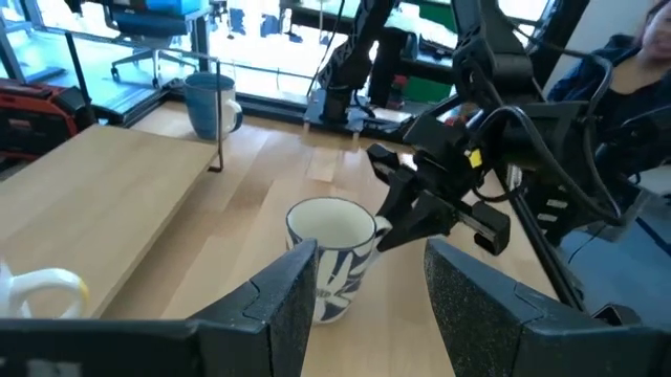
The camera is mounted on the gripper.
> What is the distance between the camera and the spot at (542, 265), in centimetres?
51 centimetres
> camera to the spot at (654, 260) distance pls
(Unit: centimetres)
196 centimetres
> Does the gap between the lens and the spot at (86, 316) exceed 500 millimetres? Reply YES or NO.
NO
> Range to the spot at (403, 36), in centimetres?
104 centimetres
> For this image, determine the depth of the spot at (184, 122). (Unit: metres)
0.67 metres
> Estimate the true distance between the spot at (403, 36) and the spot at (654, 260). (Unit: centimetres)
208 centimetres
